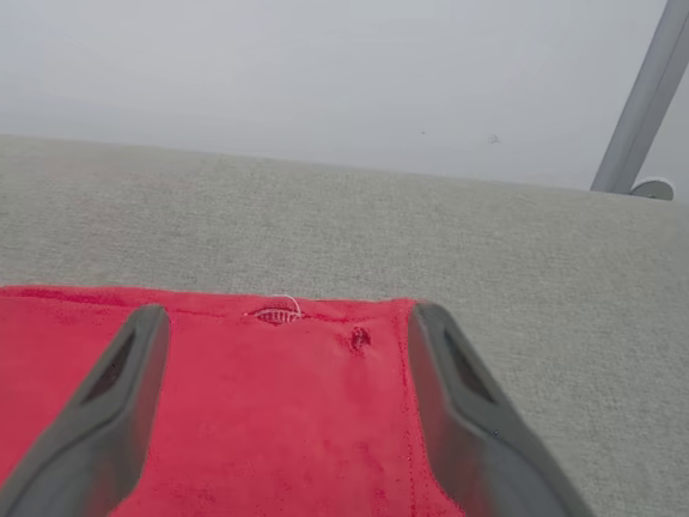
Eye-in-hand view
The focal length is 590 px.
**Looking at this photo, what's the depth of the spot at pixel <584, 353>?
a. 29 centimetres
b. 52 centimetres**
a

**From where the camera stands, is the spot at pixel <674, 129> or the spot at pixel <67, 206> closer?
a. the spot at pixel <674, 129>
b. the spot at pixel <67, 206>**
b

**what depth is the spot at pixel <324, 308> at
a. 14 centimetres
b. 7 centimetres
c. 28 centimetres**
c

**Report the depth value at the spot at pixel <601, 109>.
a. 11 centimetres
b. 19 centimetres
c. 56 centimetres
d. 32 centimetres**
c

